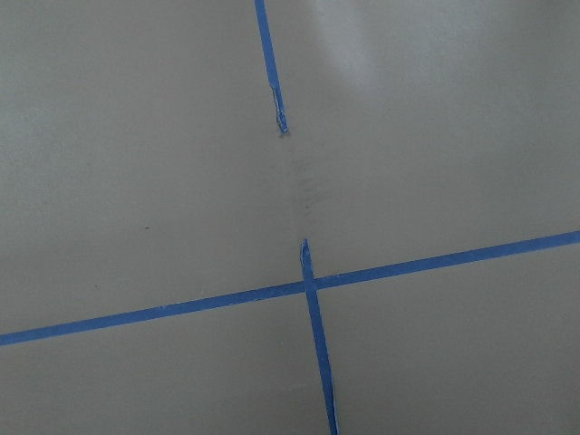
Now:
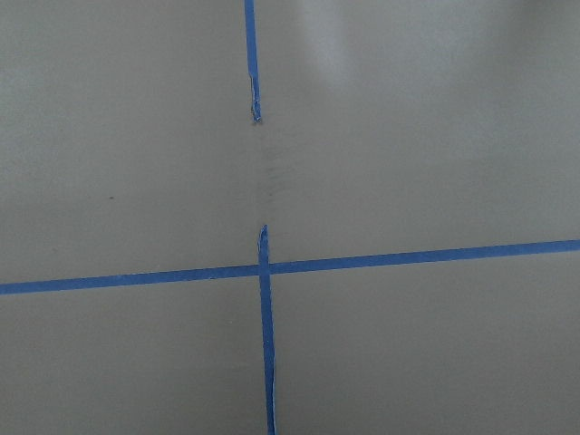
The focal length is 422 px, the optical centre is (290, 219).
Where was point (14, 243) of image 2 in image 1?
[56, 284]
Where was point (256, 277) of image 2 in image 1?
[303, 294]
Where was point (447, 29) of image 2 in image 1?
[470, 13]
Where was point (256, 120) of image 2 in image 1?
[283, 131]
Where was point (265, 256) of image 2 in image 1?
[310, 272]
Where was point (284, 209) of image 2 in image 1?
[322, 221]
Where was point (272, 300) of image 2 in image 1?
[322, 316]
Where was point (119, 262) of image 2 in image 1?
[162, 292]
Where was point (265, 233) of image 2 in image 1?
[306, 248]
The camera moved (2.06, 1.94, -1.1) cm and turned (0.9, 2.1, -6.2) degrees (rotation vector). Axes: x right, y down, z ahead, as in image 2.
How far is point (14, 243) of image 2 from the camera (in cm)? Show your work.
Match in image 1: (56, 284)
Lens distortion: small
Without the rotation = (56, 284) rotated by (-0.9, -2.1, 6.2) degrees = (29, 265)
Disparity in y = 265 − 243 = 22 px
Pixels from centre = 265 − 219 = 46 px
Depth = (focal length × move down − pixels from centre × move ahead) ÷ disparity = (422 × 1.94 − 46 × (-1.1)) ÷ 22 = (818.68 − (-50.6)) ÷ 22 = 869.28 ÷ 22 = 39.5 cm
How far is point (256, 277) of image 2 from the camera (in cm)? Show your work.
Match in image 1: (303, 294)
Lens distortion: small
Without the rotation = (303, 294) rotated by (-0.9, -2.1, 6.2) degrees = (279, 301)
Disparity in y = 301 − 277 = 24 px
Pixels from centre = 301 − 219 = 82 px
Depth = (focal length × move down − pixels from centre × move ahead) ÷ disparity = (422 × 1.94 − 82 × (-1.1)) ÷ 24 = (818.68 − (-90.2)) ÷ 24 = 908.88 ÷ 24 = 37.9 cm
